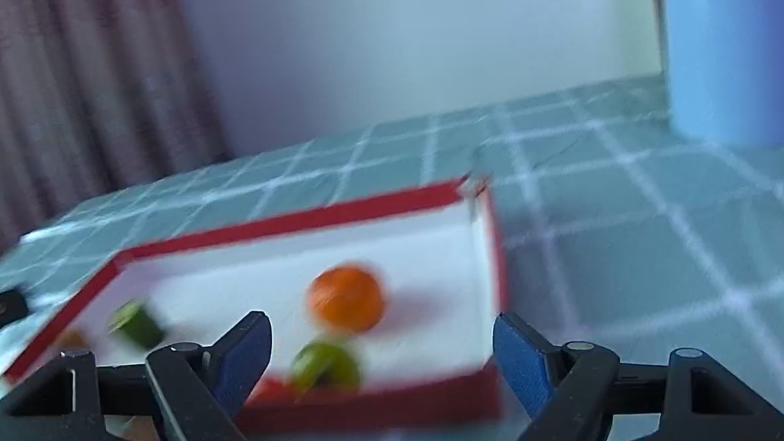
[request] Is more or less of the blue jug found on the photo's left half than on its right half?
[reply] less
[request] Which way should I push the blue jug to get it closer to the orange at (345, 300): right or left, from the camera's view?
[reply] left
[request] With y growing downward, would a filter keeping objects whose y is smaller than the y of the orange at (345, 300) keep the blue jug?
[reply] yes
[request] Trimming the picture strip by strip from its top, does the green tomato at (323, 363) survive longer than the blue jug?
[reply] yes
[request] Assuming identical actual sizes, which would cover more pixels: the green tomato at (323, 363) or the blue jug?
[reply] the green tomato
[request] If someone denied that the blue jug is farther from the camera than the green tomato at (323, 363), would they be right or wrong?
[reply] wrong
